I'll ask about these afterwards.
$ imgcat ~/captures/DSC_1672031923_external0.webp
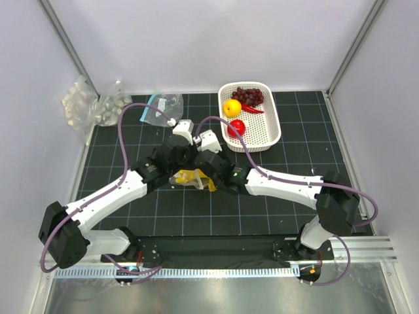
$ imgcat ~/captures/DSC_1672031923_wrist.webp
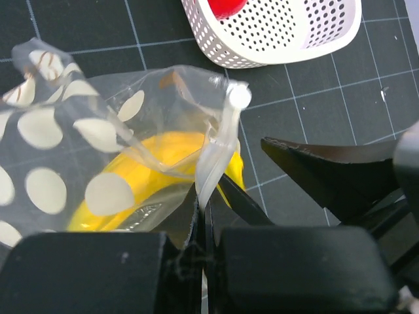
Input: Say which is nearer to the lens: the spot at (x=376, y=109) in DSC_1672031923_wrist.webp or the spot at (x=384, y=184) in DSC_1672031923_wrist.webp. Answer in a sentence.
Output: In the comparison between the spot at (x=376, y=109) in DSC_1672031923_wrist.webp and the spot at (x=384, y=184) in DSC_1672031923_wrist.webp, the closer to the camera is the spot at (x=384, y=184) in DSC_1672031923_wrist.webp.
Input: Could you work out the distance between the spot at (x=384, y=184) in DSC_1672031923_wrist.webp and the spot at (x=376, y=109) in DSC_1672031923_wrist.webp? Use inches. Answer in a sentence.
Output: A straight line from the spot at (x=384, y=184) in DSC_1672031923_wrist.webp to the spot at (x=376, y=109) in DSC_1672031923_wrist.webp would be 16.7 inches long.
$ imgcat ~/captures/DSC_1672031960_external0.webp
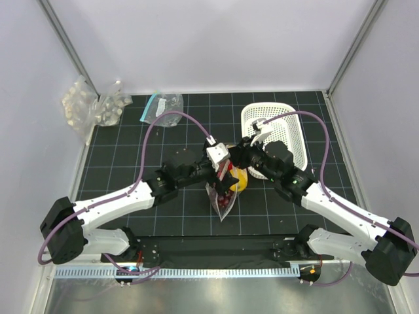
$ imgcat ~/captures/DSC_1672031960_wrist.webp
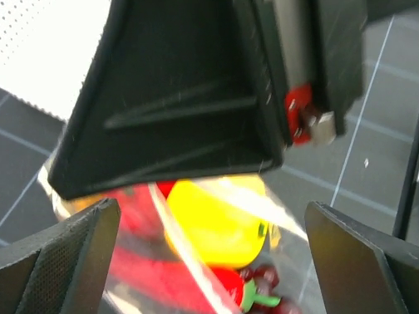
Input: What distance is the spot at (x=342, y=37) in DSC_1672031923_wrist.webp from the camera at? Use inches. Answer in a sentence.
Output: The spot at (x=342, y=37) in DSC_1672031923_wrist.webp is at a depth of 12.7 inches.
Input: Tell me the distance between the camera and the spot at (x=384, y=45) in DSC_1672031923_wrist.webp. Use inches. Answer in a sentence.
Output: Relative to the camera, the spot at (x=384, y=45) in DSC_1672031923_wrist.webp sits at a depth of 19.1 inches.
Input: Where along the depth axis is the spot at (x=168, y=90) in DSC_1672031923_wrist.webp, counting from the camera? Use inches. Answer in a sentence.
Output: The distance between the lens and the spot at (x=168, y=90) in DSC_1672031923_wrist.webp is 10.0 inches.
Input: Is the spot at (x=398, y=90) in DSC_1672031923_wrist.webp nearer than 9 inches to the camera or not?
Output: no
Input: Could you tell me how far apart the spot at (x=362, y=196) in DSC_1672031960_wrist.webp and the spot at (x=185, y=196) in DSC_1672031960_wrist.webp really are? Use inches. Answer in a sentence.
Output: Measured in 3D, the distance from the spot at (x=362, y=196) in DSC_1672031960_wrist.webp to the spot at (x=185, y=196) in DSC_1672031960_wrist.webp is 9.1 inches.
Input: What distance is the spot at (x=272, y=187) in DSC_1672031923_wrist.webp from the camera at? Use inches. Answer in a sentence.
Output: The photo places the spot at (x=272, y=187) in DSC_1672031923_wrist.webp at a depth of 14.5 inches.
